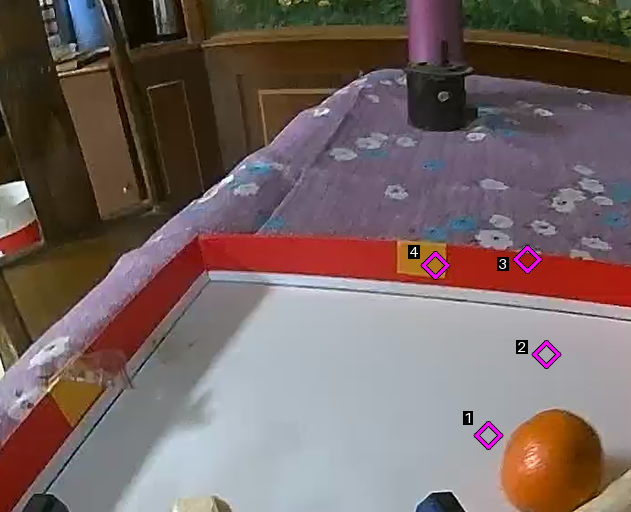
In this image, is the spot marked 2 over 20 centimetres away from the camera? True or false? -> True.
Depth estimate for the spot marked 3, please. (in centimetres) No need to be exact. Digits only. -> 26
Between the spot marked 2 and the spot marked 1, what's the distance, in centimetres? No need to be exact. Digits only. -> 6
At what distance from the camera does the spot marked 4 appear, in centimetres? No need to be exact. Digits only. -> 28
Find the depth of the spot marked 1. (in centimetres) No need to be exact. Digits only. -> 20
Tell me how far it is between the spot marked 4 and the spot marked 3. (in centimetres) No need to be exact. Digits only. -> 5
